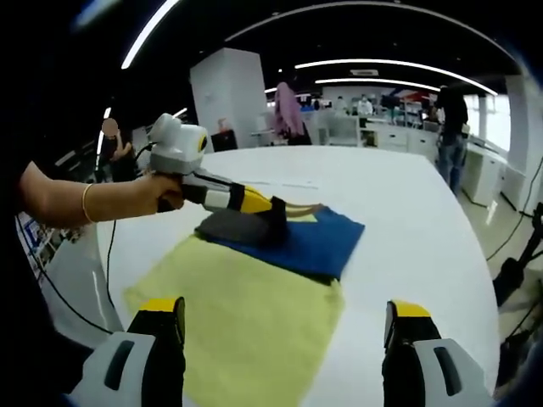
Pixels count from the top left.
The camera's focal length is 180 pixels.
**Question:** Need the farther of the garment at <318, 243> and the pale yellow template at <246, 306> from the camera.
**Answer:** the garment

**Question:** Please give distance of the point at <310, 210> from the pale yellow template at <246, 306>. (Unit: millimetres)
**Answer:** roughly 251 millimetres

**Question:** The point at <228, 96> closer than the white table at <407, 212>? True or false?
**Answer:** false

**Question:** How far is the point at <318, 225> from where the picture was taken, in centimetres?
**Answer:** roughly 35.1 centimetres

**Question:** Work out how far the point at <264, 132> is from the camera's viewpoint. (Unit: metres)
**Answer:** roughly 2.562 metres

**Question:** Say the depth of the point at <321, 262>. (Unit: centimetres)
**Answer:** roughly 26.4 centimetres

